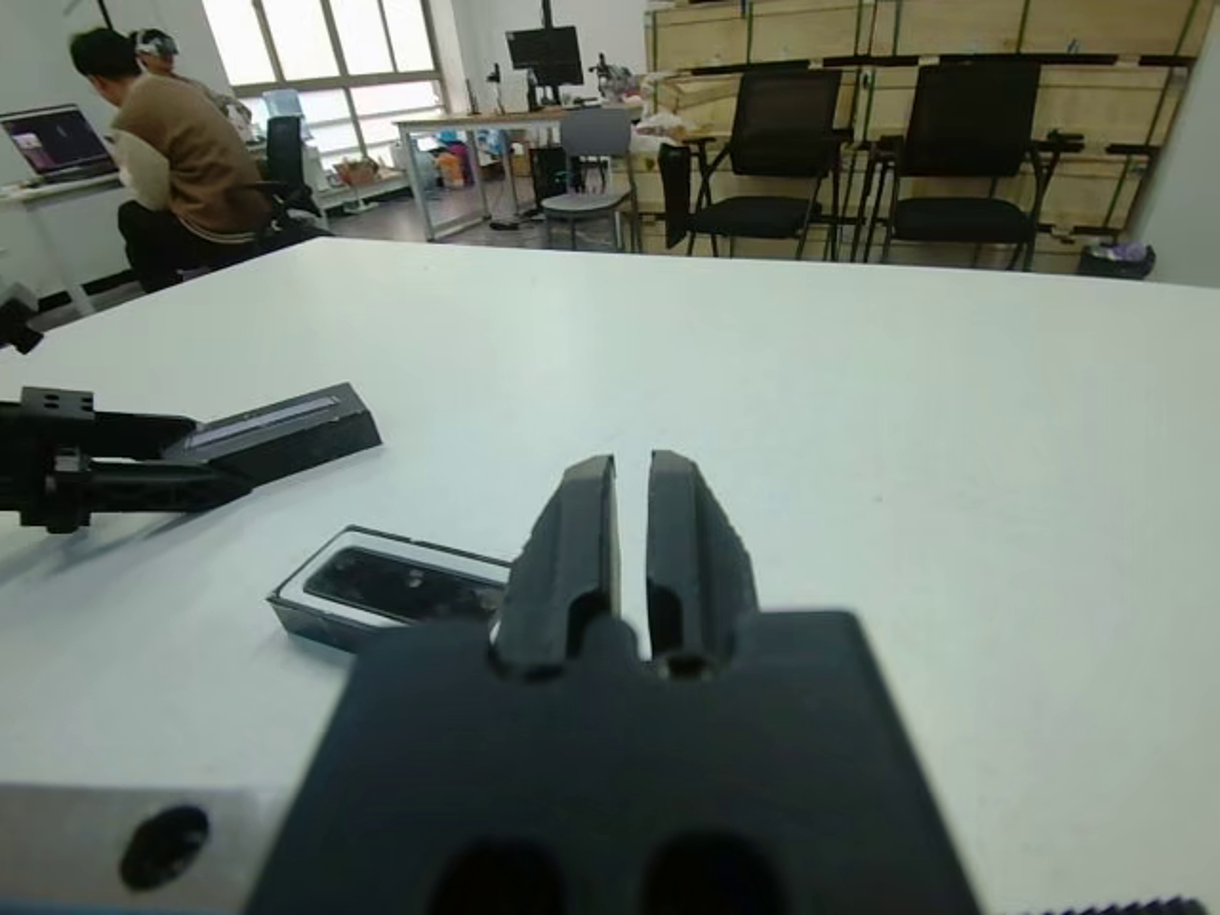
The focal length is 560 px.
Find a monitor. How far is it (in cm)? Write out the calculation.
Position in the image: (58, 142)
Edges: (49, 109), (62, 171)
Span in the image = √((62 − 49)² + (171 − 109)²) = 63 px
Actual span ≈ 22.2 cm
Distance from the camera = focal length × actual span / span in the image = 560 × 22.2 / 63 = 197.3 cm
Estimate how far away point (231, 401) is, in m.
0.442
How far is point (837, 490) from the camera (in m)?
0.306
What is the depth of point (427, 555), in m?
0.248
